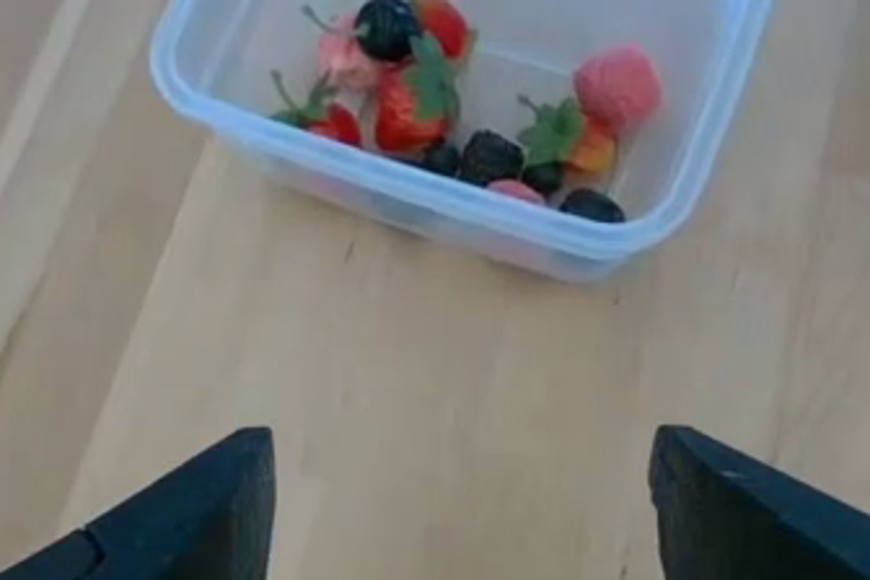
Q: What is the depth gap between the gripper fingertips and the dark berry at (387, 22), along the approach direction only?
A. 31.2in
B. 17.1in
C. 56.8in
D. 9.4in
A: D
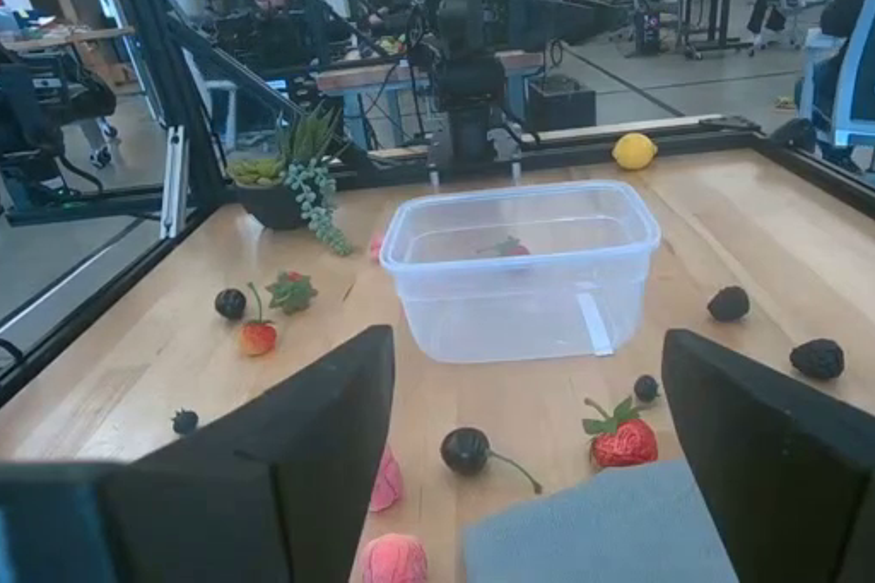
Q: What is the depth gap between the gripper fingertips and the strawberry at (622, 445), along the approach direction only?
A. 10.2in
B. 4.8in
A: B
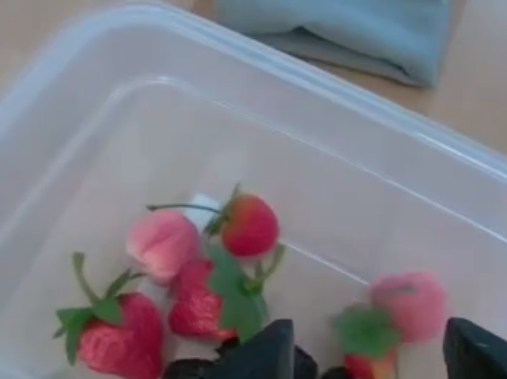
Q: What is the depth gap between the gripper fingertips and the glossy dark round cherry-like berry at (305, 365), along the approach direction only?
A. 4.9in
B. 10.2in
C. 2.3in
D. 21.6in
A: C
